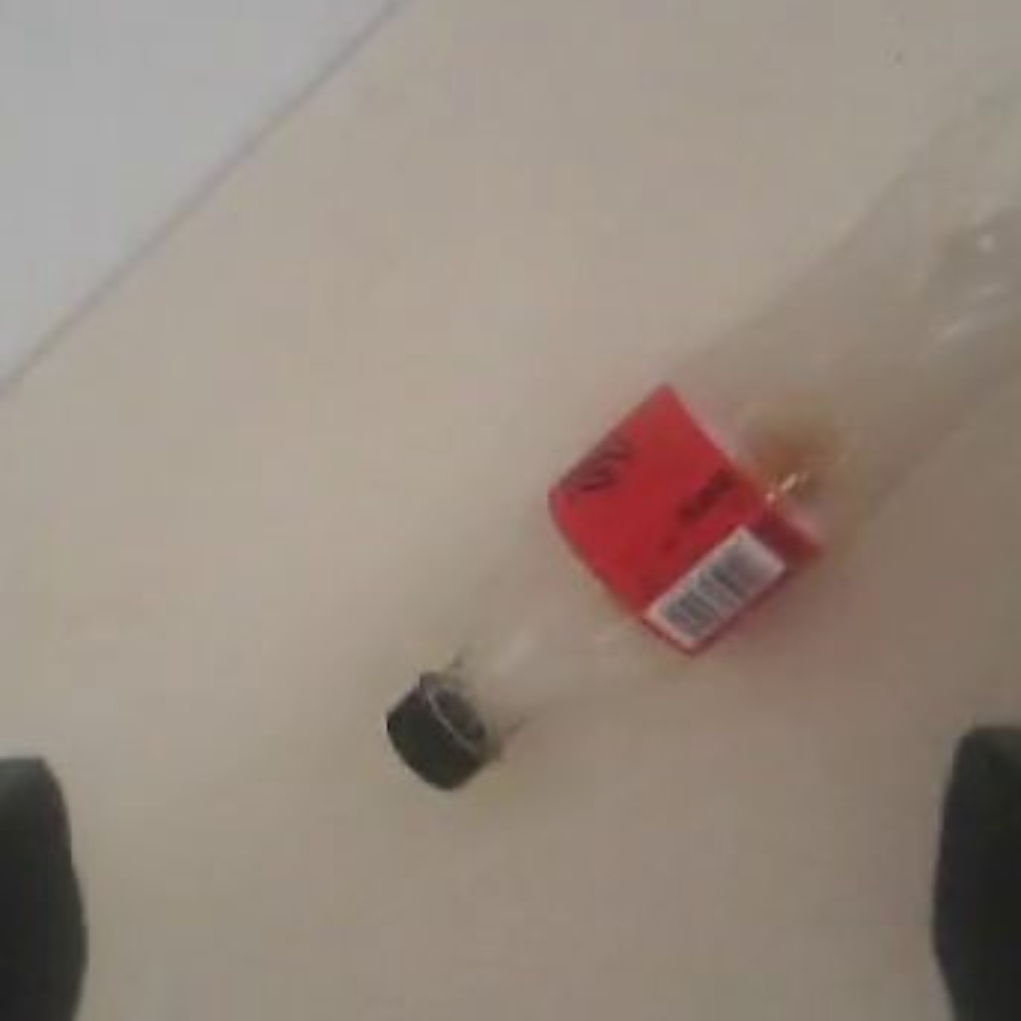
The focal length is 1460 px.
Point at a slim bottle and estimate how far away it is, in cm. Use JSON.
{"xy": [1007, 239], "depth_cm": 39.6}
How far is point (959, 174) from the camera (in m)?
0.41
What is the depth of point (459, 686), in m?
0.44
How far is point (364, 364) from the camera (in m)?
0.48
